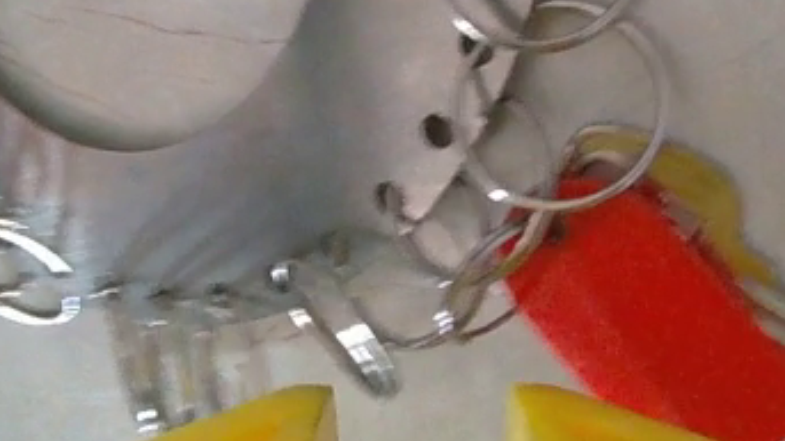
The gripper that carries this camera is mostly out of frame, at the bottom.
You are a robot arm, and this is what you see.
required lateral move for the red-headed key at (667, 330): Right
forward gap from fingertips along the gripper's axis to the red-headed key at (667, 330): 0.8 cm
